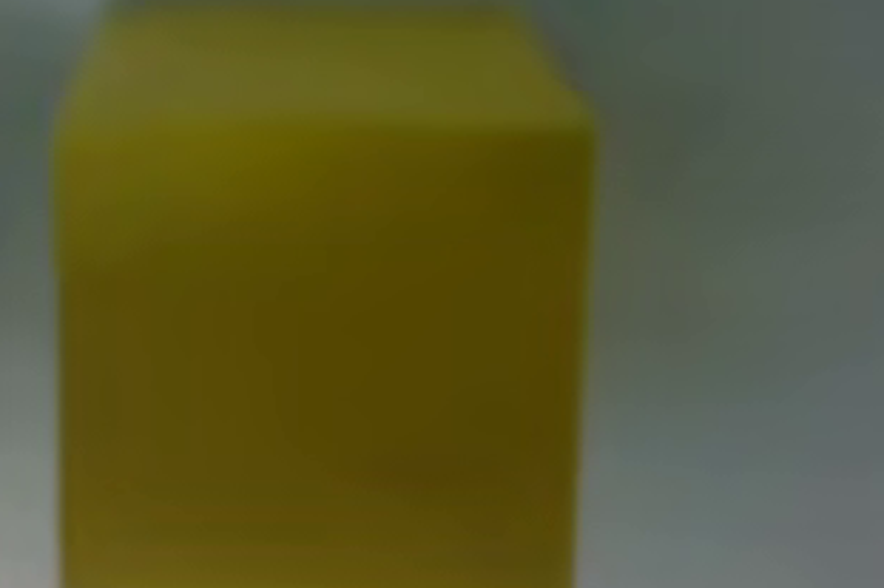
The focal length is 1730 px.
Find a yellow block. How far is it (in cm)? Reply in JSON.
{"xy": [322, 203], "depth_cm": 12.7}
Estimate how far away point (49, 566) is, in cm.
17.1
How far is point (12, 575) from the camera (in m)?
0.170
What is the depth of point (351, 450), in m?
0.131
